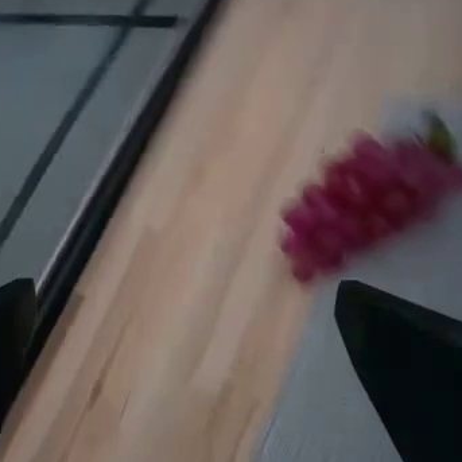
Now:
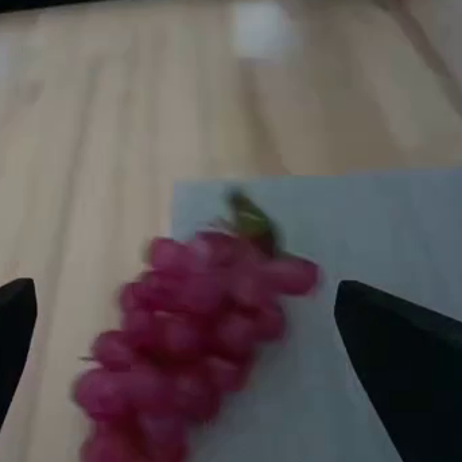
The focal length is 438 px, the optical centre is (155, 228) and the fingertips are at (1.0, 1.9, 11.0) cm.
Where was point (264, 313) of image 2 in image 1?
[420, 195]
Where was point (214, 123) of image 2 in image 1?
[442, 48]
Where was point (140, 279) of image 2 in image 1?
[343, 159]
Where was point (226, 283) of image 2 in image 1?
[400, 171]
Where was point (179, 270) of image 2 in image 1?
[370, 157]
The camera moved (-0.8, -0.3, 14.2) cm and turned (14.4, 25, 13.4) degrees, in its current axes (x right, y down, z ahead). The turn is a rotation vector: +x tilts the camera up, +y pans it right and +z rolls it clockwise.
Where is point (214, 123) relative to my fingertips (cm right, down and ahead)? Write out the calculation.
In image 1: (442, 48)
Lens distortion: small, but the point shifts too little to triangulate reliably
Depth by eye ≈ 30.9 cm
Right of the camera = (x − centre x) × depth ÷ focal length = (214 − 155) × 30.9 ÷ 438 = 4.2 cm
Down from the camera = (y − centre y) × depth ÷ focal length = (123 − 228) × 30.9 ÷ 438 = -7.4 cm
Offset = (right, down, depth) − fingertips = (4.2, -7.4, 30.9) − (1.0, 1.9, 11.0) = (3.2, -9.3, 19.9) cm
Between the fingers? no
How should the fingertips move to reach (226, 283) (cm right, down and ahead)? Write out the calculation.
In image 1: (400, 171)
Lens distortion: too large to triangulate
Depth by eye ≈ 18.3 cm
Right of the camera = (x − centre x) × depth ÷ focal length = (226 − 155) × 18.3 ÷ 438 = 3.0 cm
Down from the camera = (y − centre y) × depth ÷ focal length = (283 − 228) × 18.3 ÷ 438 = 2.3 cm
Offset = (right, down, depth) − fingertips = (3.0, 2.3, 18.3) − (1.0, 1.9, 11.0) = (2.0, 0.4, 7.3) cm
Between the fingers? no
